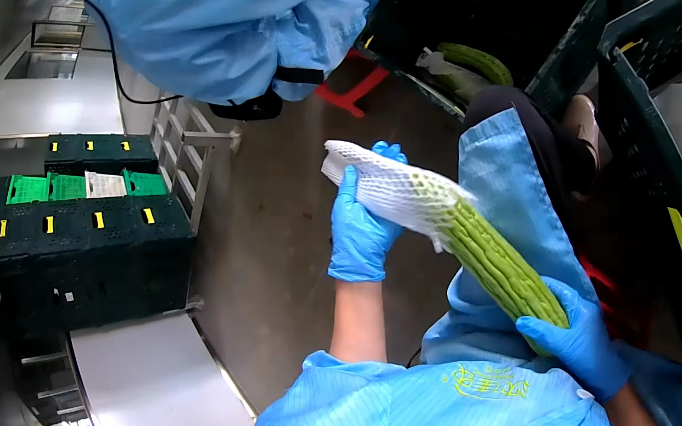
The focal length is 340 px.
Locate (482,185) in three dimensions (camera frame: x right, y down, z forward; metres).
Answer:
(0.157, -0.031, 0.354)

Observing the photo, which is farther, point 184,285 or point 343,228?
point 184,285

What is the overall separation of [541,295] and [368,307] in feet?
0.67

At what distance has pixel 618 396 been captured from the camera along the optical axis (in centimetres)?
22.6

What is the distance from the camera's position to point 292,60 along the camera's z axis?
63.2cm

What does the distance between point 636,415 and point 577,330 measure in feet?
0.47

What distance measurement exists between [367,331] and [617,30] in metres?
0.40

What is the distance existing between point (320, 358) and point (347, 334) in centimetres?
5.3

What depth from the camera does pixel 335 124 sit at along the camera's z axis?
1.16 metres

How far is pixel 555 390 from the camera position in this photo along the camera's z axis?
22.1cm

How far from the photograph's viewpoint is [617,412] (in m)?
0.22

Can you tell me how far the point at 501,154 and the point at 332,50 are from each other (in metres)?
0.48

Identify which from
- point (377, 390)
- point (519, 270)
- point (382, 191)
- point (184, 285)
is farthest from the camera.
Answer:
point (184, 285)

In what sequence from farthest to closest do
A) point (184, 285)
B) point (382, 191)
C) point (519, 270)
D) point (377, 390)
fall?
point (184, 285) → point (382, 191) → point (519, 270) → point (377, 390)

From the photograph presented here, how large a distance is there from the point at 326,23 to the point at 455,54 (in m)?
0.35

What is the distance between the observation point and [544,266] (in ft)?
1.04

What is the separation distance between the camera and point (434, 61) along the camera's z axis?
2.584 feet

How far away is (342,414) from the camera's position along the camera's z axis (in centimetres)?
20.5

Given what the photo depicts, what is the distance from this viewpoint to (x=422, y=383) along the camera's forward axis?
239 millimetres

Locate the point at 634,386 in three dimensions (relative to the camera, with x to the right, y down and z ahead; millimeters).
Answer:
(316, 198, 231)

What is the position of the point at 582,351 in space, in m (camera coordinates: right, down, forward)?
(0.229, 0.138, 0.247)

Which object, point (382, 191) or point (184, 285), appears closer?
point (382, 191)

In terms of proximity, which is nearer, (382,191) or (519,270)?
(519,270)
